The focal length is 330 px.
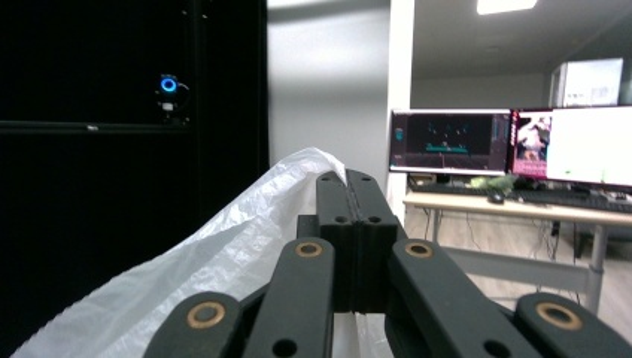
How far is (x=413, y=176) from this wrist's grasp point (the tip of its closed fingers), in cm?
194.6

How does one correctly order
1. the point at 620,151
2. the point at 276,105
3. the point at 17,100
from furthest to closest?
the point at 276,105
the point at 620,151
the point at 17,100

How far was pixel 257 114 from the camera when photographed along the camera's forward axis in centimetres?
168.2

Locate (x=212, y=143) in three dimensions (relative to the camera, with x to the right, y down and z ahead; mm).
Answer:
(-528, -177, 1665)

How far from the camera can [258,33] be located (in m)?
1.578

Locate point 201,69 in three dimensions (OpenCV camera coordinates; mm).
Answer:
(-544, -524, 1553)

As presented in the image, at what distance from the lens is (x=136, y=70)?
1.342 m

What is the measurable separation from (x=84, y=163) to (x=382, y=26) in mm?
1486

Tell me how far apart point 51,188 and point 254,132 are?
2.910ft

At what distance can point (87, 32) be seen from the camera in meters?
1.164

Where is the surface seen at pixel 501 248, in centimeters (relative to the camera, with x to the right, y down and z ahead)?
(163.7, 61.4, 283.1)

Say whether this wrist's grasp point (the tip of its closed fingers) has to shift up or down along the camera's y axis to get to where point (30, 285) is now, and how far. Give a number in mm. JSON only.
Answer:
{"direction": "down", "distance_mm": 354}

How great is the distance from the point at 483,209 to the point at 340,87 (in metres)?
0.957

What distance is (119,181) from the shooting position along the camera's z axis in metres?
1.307

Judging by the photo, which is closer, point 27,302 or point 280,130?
point 27,302

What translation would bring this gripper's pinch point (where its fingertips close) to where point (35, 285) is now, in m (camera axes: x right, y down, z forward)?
(-0.962, 0.358, 0.983)

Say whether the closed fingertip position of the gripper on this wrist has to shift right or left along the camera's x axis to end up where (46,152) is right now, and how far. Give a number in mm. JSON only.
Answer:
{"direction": "left", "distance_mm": 895}

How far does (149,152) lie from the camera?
1408mm

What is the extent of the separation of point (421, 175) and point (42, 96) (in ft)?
5.791

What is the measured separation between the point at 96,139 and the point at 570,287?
7.372 feet

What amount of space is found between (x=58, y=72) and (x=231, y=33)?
765 millimetres

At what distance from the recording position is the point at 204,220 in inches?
65.47

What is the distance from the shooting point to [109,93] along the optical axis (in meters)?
1.248

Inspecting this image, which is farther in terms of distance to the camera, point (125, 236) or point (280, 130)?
point (280, 130)

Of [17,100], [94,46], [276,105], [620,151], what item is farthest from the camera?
[276,105]

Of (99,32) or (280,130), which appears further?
(280,130)

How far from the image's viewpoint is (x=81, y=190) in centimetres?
118.3
